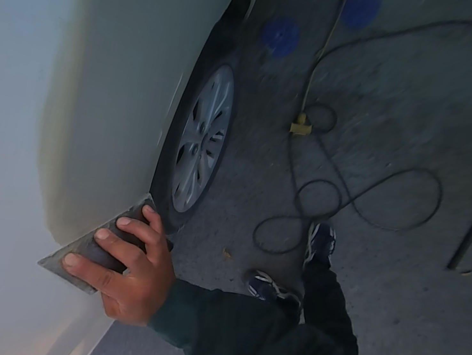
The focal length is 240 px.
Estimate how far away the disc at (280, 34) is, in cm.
91.2
